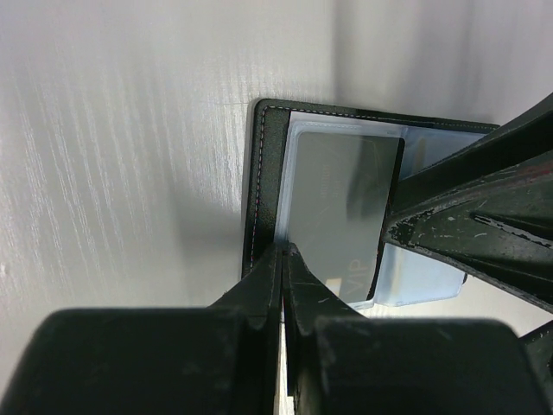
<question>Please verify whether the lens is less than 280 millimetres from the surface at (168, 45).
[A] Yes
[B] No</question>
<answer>A</answer>
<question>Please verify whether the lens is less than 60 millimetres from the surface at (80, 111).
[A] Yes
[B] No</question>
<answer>B</answer>
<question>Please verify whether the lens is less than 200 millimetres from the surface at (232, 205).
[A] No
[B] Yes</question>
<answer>B</answer>
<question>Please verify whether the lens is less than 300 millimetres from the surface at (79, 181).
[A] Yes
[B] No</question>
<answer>A</answer>
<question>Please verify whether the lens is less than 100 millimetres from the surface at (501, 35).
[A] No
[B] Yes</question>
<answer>A</answer>
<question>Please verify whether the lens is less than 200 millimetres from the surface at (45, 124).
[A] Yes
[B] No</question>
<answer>A</answer>
